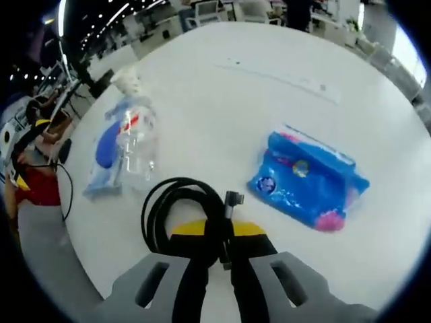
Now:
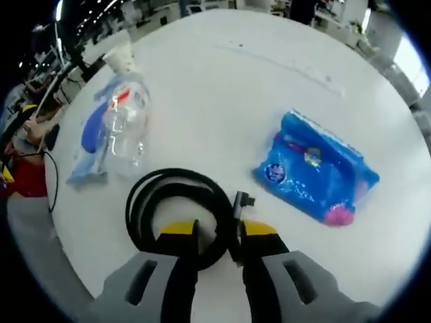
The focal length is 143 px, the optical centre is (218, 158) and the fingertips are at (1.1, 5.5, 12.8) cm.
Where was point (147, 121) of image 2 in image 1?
[155, 141]
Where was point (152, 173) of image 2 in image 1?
[163, 182]
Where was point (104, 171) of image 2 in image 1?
[119, 185]
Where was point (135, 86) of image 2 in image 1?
[143, 110]
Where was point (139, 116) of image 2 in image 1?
[149, 136]
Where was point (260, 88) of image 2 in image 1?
[255, 105]
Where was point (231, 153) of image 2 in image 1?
[228, 167]
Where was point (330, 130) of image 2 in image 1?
[322, 140]
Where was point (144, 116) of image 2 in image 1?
[152, 137]
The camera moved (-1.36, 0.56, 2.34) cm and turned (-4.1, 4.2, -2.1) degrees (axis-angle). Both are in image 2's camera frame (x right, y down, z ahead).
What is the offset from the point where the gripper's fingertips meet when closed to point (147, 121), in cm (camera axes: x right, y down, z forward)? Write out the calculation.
Same point in image 1: (155, 141)
Lens distortion: too large to triangulate
Depth by eye ~ 17.6 cm
Right of the camera ~ -9.9 cm
Down from the camera ~ -5.1 cm
From the fingertips = (right, down, depth) - fingertips = (-9.9, -5.1, 17.6) - (1.1, 5.5, 12.8) = (-11.0, -10.6, 4.8) cm
Between the fingers? no
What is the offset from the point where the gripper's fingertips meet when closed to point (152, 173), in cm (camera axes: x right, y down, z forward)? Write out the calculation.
Same point in image 1: (163, 182)
Lens distortion: small
Without the rotation = (163, 182) rotated by (4.1, -4.2, 2.1) degrees = (150, 170)
Parallax in y = 170 - 173 = -3 px, too small to triangulate
Depth by eye ~ 14.0 cm
Right of the camera ~ -7.0 cm
Down from the camera ~ 1.7 cm
From the fingertips = (right, down, depth) - fingertips = (-7.0, 1.7, 14.0) - (1.1, 5.5, 12.8) = (-8.1, -3.8, 1.2) cm
Between the fingers? no
